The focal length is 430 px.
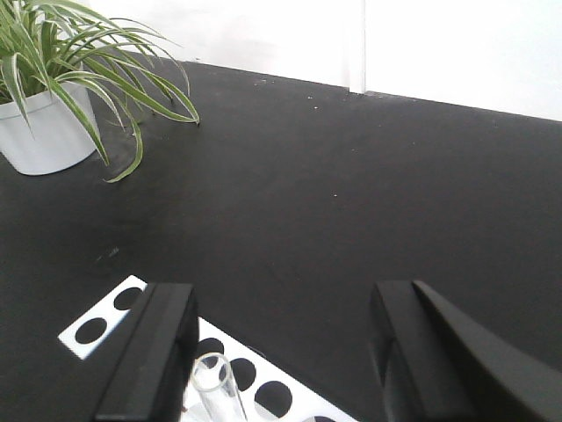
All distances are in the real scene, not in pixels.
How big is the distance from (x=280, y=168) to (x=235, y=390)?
1.418 feet

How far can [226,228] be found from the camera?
0.528m

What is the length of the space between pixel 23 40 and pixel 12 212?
238 millimetres

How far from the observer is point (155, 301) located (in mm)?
108

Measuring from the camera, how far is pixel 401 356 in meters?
0.091

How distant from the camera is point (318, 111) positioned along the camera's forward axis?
2.384 feet

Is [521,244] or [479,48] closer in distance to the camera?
[521,244]

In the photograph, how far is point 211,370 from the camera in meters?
0.204

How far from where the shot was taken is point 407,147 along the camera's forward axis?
24.23 inches

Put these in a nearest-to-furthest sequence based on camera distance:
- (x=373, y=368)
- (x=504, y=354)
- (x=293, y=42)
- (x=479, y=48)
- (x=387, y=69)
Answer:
(x=504, y=354), (x=373, y=368), (x=479, y=48), (x=387, y=69), (x=293, y=42)

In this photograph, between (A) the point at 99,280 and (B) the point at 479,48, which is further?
(B) the point at 479,48

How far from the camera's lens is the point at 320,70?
2.596 feet

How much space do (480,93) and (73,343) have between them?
24.29 inches

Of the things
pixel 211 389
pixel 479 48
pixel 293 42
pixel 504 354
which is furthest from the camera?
pixel 293 42

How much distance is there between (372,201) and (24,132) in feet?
1.613

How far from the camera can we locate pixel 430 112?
2.227 ft

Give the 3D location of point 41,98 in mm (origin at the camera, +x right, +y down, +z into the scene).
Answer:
(-326, -136, 594)

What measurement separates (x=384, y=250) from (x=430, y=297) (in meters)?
0.379

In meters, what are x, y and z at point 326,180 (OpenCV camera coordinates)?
(0.060, -0.023, 0.578)

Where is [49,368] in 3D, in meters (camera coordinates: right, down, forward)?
(-0.216, 0.159, 0.408)

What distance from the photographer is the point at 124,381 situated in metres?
0.082

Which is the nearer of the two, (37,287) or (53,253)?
(37,287)

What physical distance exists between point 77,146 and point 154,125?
0.133m
